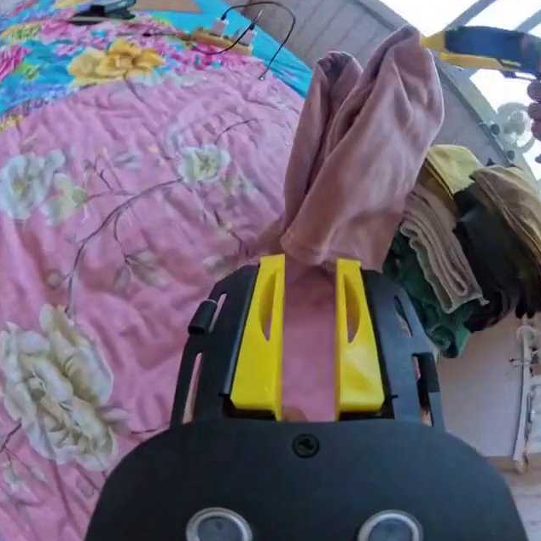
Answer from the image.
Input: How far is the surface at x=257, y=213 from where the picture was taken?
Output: Roughly 36.5 cm.
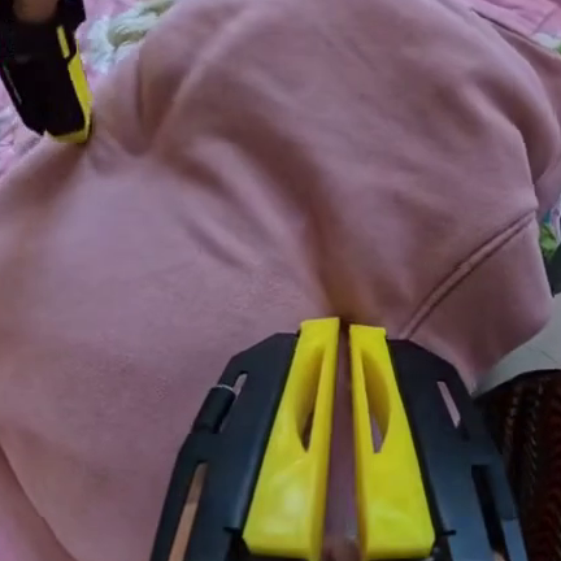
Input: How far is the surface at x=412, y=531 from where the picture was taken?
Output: Roughly 5.4 cm.
